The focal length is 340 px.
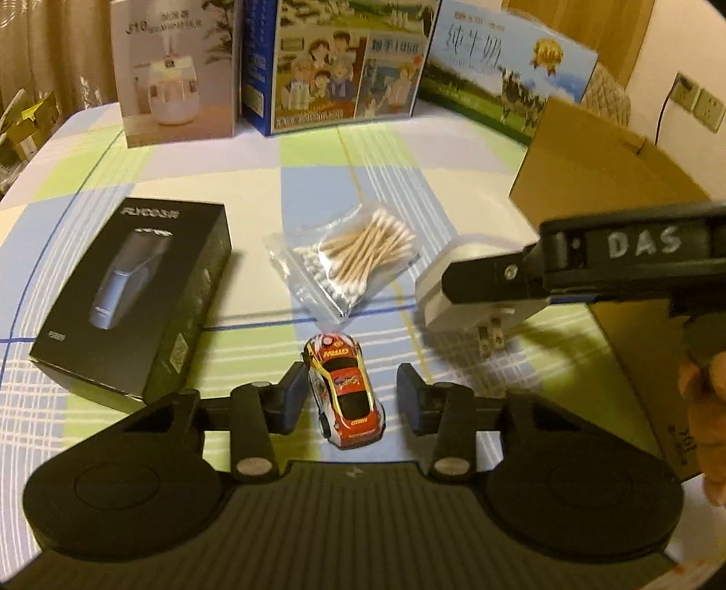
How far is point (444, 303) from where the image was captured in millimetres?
157

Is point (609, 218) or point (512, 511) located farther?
point (609, 218)

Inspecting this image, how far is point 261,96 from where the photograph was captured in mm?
313

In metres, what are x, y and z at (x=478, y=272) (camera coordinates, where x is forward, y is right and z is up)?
(0.129, 0.050, 0.006)

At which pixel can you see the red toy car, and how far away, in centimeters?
[345, 390], 14.6 centimeters

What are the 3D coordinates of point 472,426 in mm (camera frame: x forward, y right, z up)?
(75, 29, -34)

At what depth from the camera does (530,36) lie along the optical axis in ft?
1.124

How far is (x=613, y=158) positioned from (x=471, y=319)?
0.187m

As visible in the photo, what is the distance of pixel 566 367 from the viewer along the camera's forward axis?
203 millimetres

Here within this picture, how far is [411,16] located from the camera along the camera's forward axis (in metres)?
0.306

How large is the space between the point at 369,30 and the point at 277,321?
1.088 ft

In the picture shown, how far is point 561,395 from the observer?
188 millimetres

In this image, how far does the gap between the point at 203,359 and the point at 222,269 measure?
62 millimetres

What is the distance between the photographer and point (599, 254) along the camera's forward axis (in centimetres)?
6.9

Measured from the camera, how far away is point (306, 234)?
248 mm

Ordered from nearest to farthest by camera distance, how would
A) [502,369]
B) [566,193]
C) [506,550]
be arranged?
[506,550] < [502,369] < [566,193]

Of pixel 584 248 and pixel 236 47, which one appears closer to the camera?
pixel 584 248

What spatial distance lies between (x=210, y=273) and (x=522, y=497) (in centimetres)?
18.7
